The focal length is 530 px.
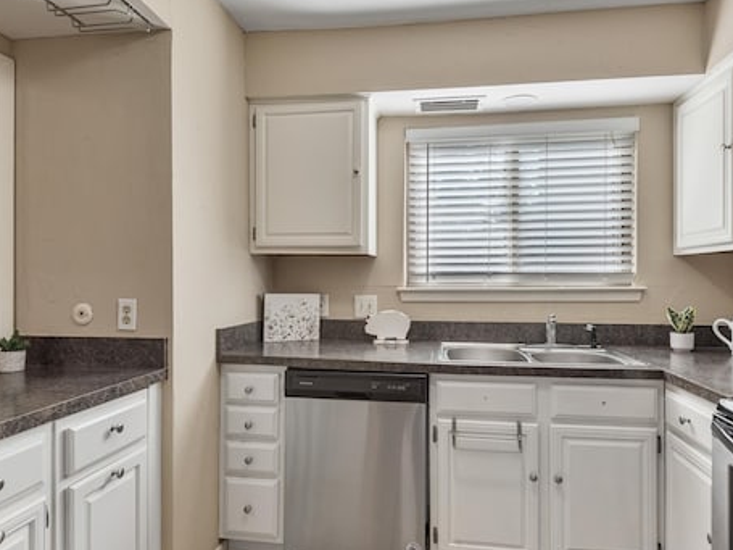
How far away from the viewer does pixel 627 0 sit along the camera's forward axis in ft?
7.50

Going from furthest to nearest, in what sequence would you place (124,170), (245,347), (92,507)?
(245,347)
(124,170)
(92,507)

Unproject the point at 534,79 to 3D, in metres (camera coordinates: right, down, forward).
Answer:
(0.75, -0.87, 2.38)

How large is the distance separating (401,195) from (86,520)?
6.66 feet

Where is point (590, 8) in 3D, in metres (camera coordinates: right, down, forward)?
(0.99, -1.17, 2.35)

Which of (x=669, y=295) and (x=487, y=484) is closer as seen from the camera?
(x=487, y=484)

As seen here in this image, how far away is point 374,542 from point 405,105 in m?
2.03

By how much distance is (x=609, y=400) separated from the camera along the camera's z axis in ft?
6.67

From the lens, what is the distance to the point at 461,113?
9.28 feet

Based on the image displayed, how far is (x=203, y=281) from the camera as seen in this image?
86.9 inches

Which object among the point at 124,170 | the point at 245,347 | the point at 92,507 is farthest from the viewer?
the point at 245,347

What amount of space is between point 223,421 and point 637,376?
5.62 ft

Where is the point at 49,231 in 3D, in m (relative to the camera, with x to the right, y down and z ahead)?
(-1.19, -0.16, 2.04)

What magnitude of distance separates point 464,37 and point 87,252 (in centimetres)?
185

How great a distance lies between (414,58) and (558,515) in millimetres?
2059

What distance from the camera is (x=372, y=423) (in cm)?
220

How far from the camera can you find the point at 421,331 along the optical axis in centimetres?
281

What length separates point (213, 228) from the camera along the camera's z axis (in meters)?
2.30

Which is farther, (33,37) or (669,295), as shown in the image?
(669,295)

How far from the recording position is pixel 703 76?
7.51 ft

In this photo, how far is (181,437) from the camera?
2.02 m

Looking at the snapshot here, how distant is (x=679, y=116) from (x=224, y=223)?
2.21 metres

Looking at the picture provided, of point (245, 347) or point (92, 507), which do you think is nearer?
point (92, 507)
